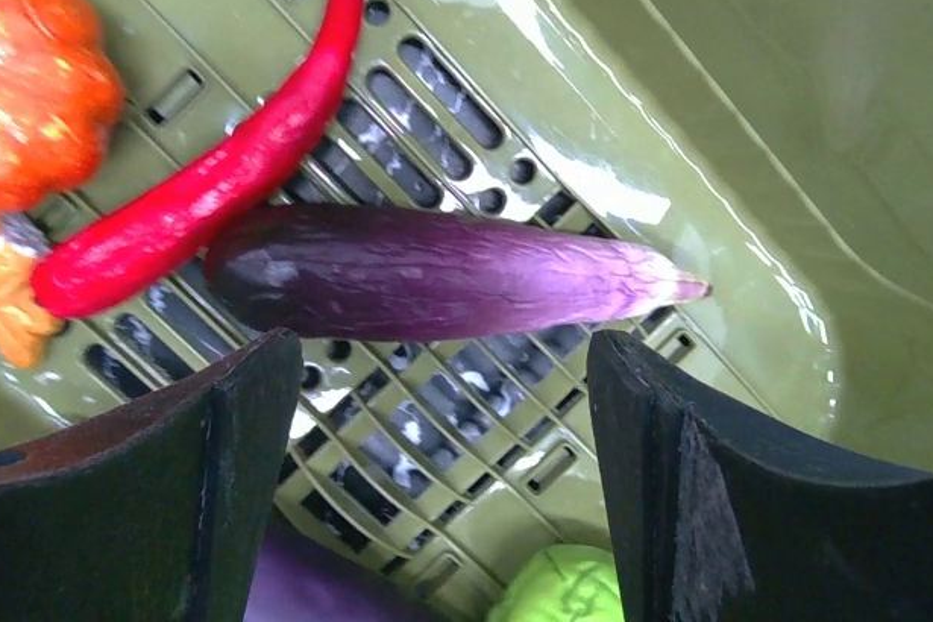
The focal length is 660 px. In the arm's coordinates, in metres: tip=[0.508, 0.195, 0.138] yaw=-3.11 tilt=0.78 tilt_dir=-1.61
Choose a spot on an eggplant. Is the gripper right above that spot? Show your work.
Eggplant: pixel (442, 273)
Going straight down, the gripper lands at: (435, 304)
Gap right in the picture ≈ 0.002 m
Gap up in the picture ≈ 0.009 m
Picture right, in the arm's axes = (cos(yaw), sin(yaw)) = (cos(-3.11), sin(-3.11)) = (-1.000, -0.032)
Picture up, in the arm's axes = (-sin(yaw), cos(yaw)) = (0.032, -1.000)
Move = gap right · picture right + gap up · picture up = 0.002 · (-1.000, -0.032) + 0.009 · (0.032, -1.000) = (-0.002, -0.009) m
New position = tip + move = (0.508, 0.195) + (-0.002, -0.009) = (0.506, 0.186) m
Distance to move = √((-0.002)² + (-0.009)²) = 0.009 m
Lined up (within 0.02 m)? 0.009 < 0.02, so yes
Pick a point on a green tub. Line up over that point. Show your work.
Green tub: pixel (895, 120)
Going straight down, the gripper lands at: (435, 304)
Gap right in the picture ≈ 0.110 m
Gap up in the picture ≈ 0.051 m
Picture right, in the arm's axes = (cos(yaw), sin(yaw)) = (cos(-3.11), sin(-3.11)) = (-1.000, -0.032)
Picture up, in the arm's axes = (-sin(yaw), cos(yaw)) = (0.032, -1.000)
Move = gap right · picture right + gap up · picture up = 0.110 · (-1.000, -0.032) + 0.051 · (0.032, -1.000) = (-0.108, -0.055) m
New position = tip + move = (0.508, 0.195) + (-0.108, -0.055) = (0.400, 0.140) m
Distance to move = √((-0.108)² + (-0.055)²) = 0.121 m
Lined up already (within 0.02 m)? 0.121 ≥ 0.02, so no
